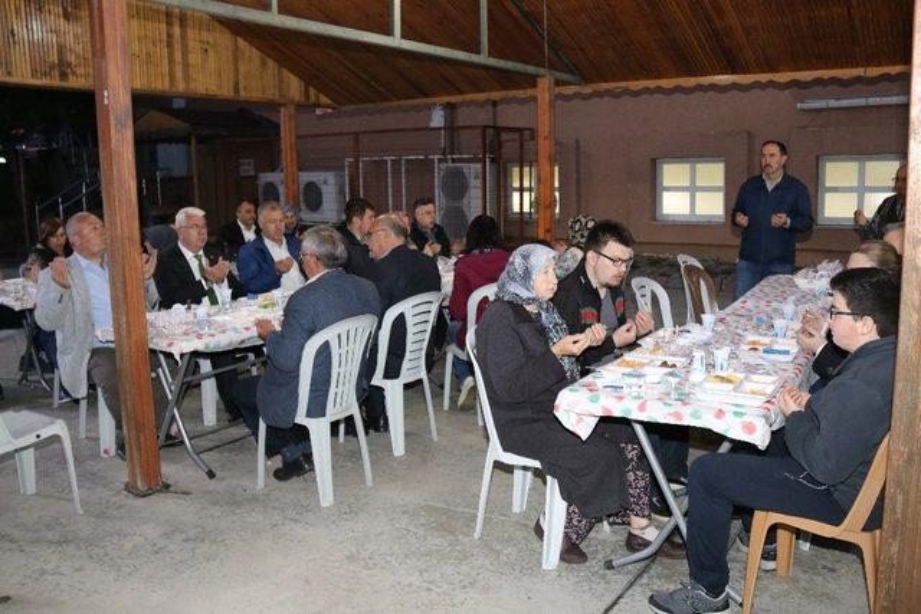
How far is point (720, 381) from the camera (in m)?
3.129
